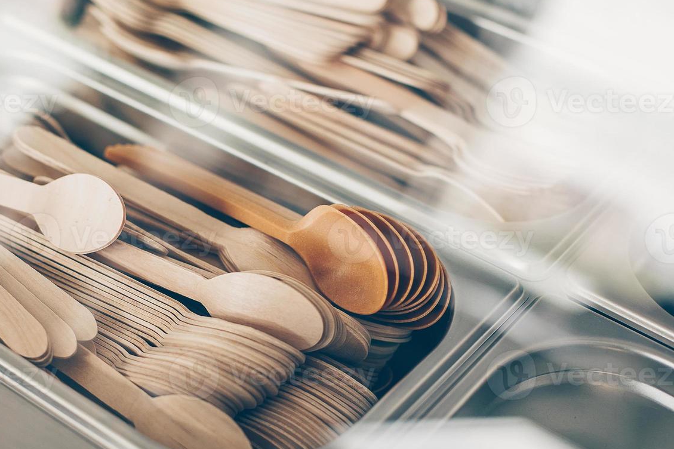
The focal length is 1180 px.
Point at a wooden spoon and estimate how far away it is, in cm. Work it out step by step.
Position in the image: (169, 208)
Endpoints: (16, 131), (313, 284)
Span in pixels = √((313 − 16)² + (284 − 131)²) = 334 px
Actual span ≈ 15.6 cm
Distance from the camera = focal length × actual span / span in pixels = 1180 × 15.6 / 334 = 55.1 cm
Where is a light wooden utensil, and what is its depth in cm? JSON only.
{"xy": [158, 328], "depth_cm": 49.5}
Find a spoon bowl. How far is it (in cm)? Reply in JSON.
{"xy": [194, 428], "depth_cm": 45.9}
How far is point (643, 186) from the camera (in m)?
0.648
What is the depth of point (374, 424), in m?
0.478
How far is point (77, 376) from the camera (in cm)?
47.6
